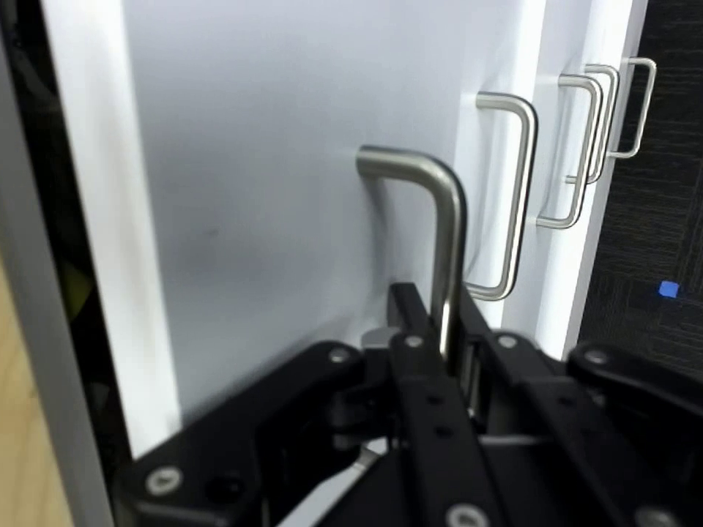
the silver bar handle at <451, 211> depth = 134mm.
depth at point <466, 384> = 141mm.
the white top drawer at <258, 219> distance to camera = 119mm.
